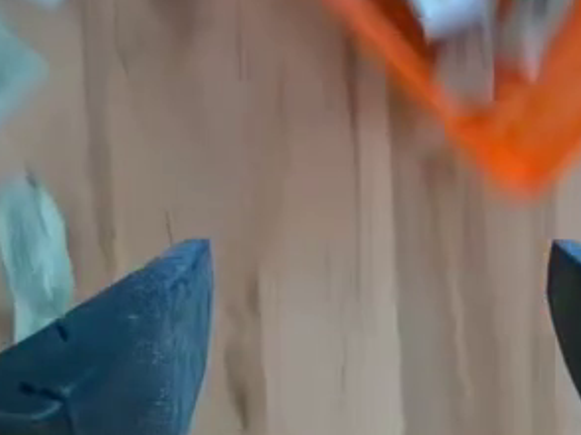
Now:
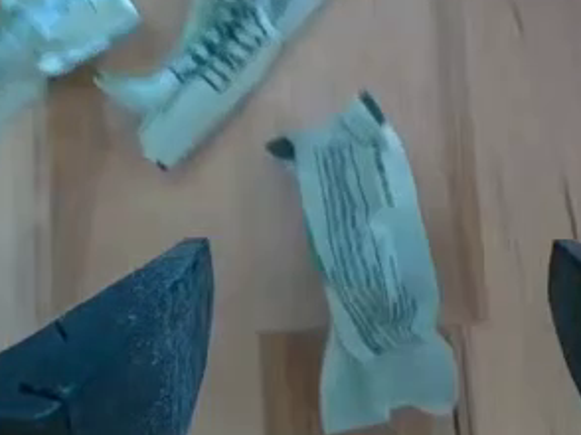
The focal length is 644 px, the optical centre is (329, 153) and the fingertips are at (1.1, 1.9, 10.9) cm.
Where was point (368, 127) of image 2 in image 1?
[31, 194]
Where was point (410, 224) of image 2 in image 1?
[59, 251]
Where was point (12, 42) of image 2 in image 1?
out of view
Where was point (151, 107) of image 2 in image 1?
out of view
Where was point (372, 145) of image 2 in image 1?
[36, 205]
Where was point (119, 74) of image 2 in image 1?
out of view
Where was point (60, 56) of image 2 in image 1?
out of view
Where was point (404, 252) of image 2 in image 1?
[55, 268]
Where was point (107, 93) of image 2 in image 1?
out of view
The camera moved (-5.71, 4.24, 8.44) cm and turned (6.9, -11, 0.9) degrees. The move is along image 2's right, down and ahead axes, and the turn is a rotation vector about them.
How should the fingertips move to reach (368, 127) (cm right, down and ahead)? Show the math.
Same point in image 1: (31, 194)
Lens distortion: small
Corrected for the turn = (31, 194) rotated by (-6.9, 11, -0.9) degrees = (169, 271)
Shift in x = 169 - 368 = -199 px
Pixels from centre = 169 - 329 = -160 px
Depth = (focal length * move right - pixels from centre * move ahead) / shift = (644 * (-5.71) - (-160) * 8.44) / (-199) = (-3677.24 - (-1350.4)) / (-199) = -2326.84 / (-199) = 11.7 cm
Right of the camera = (x - centre x) * depth / focal length = (368 - 329) * 11.7 / 644 = 0.7 cm
Down from the camera = (y - centre y) * depth / focal length = (127 - 153) * 11.7 / 644 = -0.5 cm
From the fingertips = (right, down, depth) - fingertips = (0.7, -0.5, 11.7) - (1.1, 1.9, 10.9) = (-0.4, -2.4, 0.8) cm
Between the fingers? no
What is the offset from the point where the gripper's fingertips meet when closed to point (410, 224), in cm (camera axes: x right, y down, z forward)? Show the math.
Same point in image 1: (59, 251)
Lens distortion: small
Corrected for the turn = (59, 251) rotated by (-6.9, 11, -0.9) degrees = (192, 327)
Shift in x = 192 - 410 = -218 px
Pixels from centre = 192 - 329 = -137 px
Depth = (focal length * move right - pixels from centre * move ahead) / shift = (644 * (-5.71) - (-137) * 8.44) / (-218) = (-3677.24 - (-1156.28)) / (-218) = -2520.96 / (-218) = 11.6 cm
Right of the camera = (x - centre x) * depth / focal length = (410 - 329) * 11.6 / 644 = 1.5 cm
Down from the camera = (y - centre y) * depth / focal length = (224 - 153) * 11.6 / 644 = 1.3 cm
From the fingertips = (right, down, depth) - fingertips = (1.5, 1.3, 11.6) - (1.1, 1.9, 10.9) = (0.4, -0.6, 0.7) cm
Between the fingers? maybe
